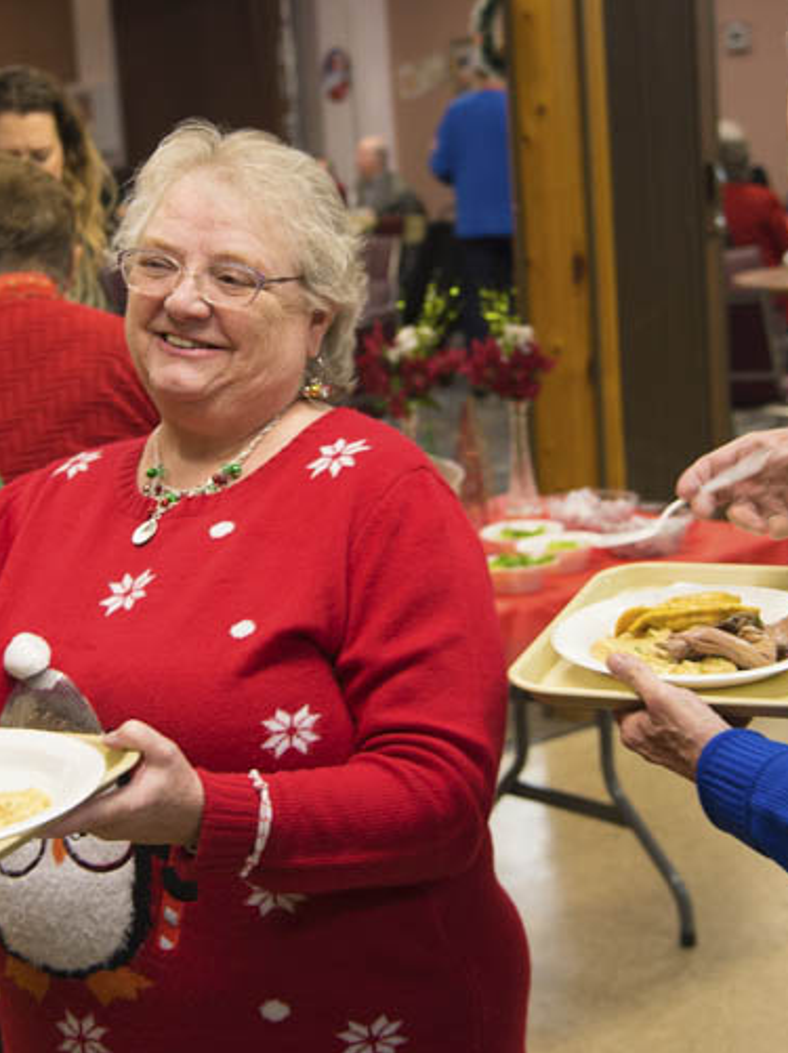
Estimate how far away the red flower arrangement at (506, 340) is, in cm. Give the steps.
Endpoints: (506, 294), (506, 400)
Physical span ≈ 19.4 cm
Span in pixels = 400 - 294 = 106 px
Focal length ≈ 1840 px
Distance from the camera = focal length × physical span / span in pixels = 1840 × 19.4 / 106 = 336.8 cm
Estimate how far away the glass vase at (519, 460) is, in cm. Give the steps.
Endpoints: (517, 401), (517, 516)
Physical span ≈ 21.5 cm
Span in pixels = 516 - 401 = 115 px
Distance from the camera = focal length × physical span / span in pixels = 1840 × 21.5 / 115 = 344.0 cm
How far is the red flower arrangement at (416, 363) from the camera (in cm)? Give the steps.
Endpoints: (453, 292), (363, 407)
Physical span ≈ 26.2 cm
Span in pixels = √((453 - 363)² + (407 - 292)²) = 146 px
Distance from the camera = focal length × physical span / span in pixels = 1840 × 26.2 / 146 = 330.2 cm
